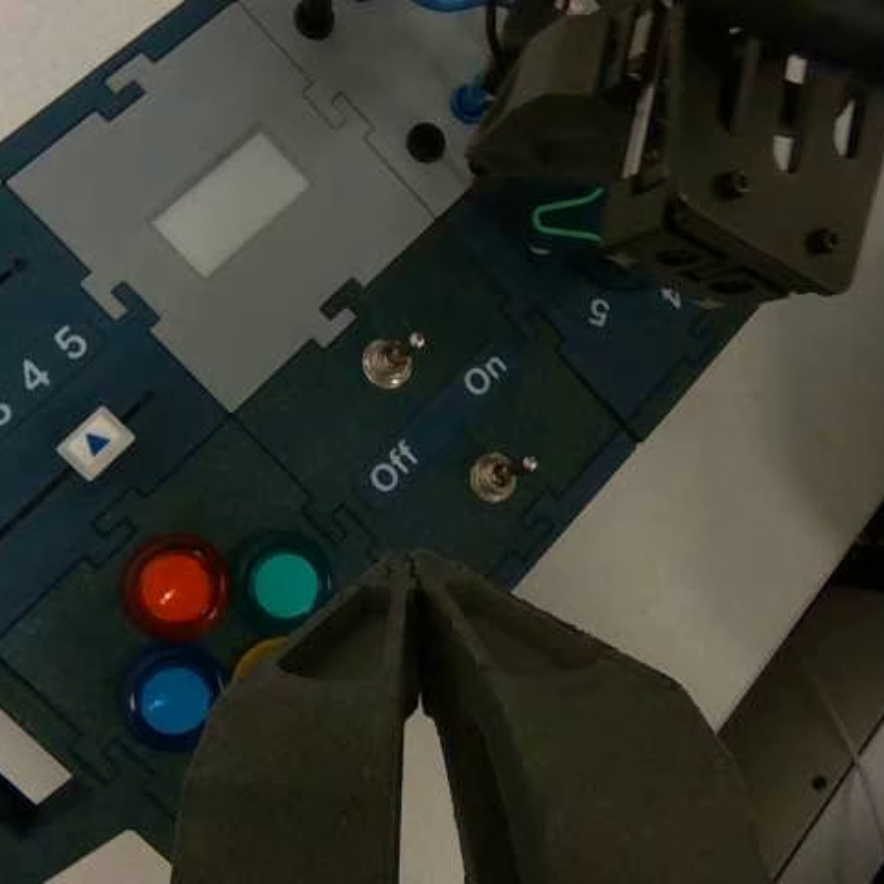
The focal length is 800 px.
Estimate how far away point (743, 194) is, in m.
0.14
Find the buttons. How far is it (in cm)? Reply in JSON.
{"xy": [174, 584], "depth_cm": 24.1}
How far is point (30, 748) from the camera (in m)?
0.28
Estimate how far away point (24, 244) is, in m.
0.24
